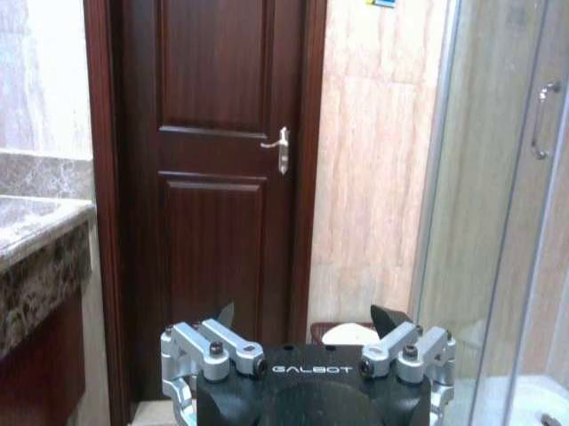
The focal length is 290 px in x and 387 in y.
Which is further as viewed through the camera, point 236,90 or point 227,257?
point 227,257

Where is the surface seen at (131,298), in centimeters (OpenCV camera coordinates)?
(-70.0, 27.3, 127.9)

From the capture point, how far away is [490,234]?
3.318 feet

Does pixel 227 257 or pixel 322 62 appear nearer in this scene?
pixel 322 62

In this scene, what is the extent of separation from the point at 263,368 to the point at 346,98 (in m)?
1.18

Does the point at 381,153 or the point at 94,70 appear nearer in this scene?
the point at 94,70

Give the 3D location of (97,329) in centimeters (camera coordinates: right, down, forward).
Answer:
(-81.1, 36.0, 121.9)

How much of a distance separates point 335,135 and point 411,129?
34.6 cm

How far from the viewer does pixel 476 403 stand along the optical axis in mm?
1038

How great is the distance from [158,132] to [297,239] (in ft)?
2.20

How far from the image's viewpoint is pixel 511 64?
0.96 meters

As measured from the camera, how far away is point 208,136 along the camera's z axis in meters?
1.24

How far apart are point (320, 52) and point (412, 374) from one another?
1146 mm

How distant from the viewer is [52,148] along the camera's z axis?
108.7 cm

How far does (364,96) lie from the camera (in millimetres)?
1220

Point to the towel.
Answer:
(348, 335)

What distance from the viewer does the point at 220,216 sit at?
4.280 feet

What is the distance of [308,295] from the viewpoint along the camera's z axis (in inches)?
52.08
